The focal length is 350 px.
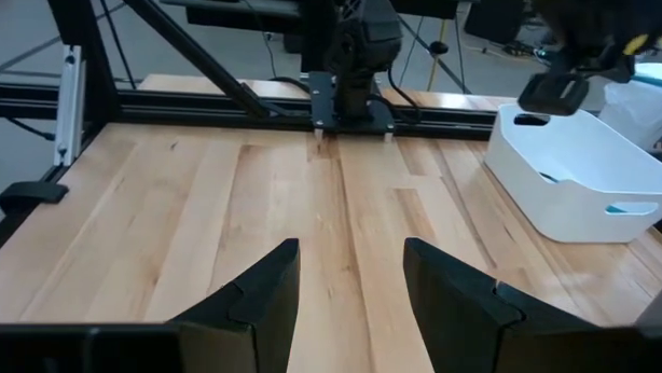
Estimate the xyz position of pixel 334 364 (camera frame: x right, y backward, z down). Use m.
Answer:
(0.003, -0.266, 0.137)

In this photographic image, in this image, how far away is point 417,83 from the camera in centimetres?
269.8

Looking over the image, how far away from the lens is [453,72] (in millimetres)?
3181

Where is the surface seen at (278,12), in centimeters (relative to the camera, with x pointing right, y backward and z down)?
(-12.9, -86.0, -42.9)

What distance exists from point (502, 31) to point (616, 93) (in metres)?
2.420

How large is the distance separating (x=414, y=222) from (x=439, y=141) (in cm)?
20.3

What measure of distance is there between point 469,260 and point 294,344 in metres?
0.201

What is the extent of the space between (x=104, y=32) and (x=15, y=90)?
154 mm

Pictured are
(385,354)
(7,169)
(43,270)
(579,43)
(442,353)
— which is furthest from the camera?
(7,169)

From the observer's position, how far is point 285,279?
0.258 feet

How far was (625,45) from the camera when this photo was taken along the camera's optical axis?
0.314 meters

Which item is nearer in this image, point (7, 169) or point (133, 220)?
point (133, 220)

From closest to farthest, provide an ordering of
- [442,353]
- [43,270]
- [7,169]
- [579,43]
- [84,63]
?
1. [442,353]
2. [43,270]
3. [579,43]
4. [7,169]
5. [84,63]

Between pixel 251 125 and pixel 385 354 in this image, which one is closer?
pixel 385 354

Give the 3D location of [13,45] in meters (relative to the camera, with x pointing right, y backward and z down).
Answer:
(-2.290, -2.466, -1.015)

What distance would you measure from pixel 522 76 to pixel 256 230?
3658 mm

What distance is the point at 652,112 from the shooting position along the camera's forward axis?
174.8cm

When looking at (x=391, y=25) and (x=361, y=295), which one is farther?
(x=391, y=25)

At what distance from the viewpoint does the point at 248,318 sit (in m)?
0.059

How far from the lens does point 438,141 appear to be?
0.554 m

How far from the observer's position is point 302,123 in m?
0.528

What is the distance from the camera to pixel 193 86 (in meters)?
0.591

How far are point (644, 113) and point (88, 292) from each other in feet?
7.720
